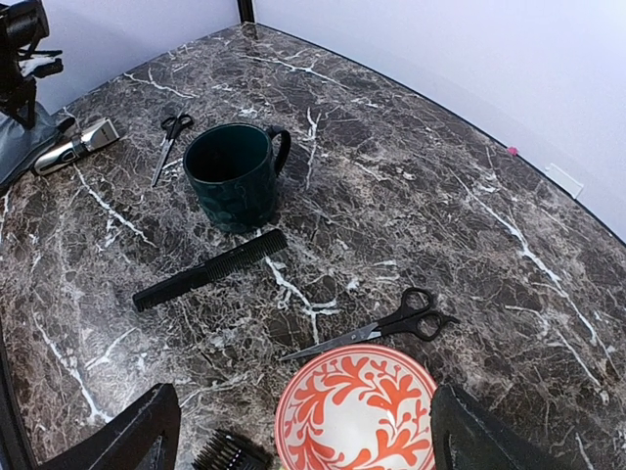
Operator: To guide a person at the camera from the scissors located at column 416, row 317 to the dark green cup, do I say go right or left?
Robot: Left
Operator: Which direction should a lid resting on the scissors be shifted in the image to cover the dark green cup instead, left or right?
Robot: Left
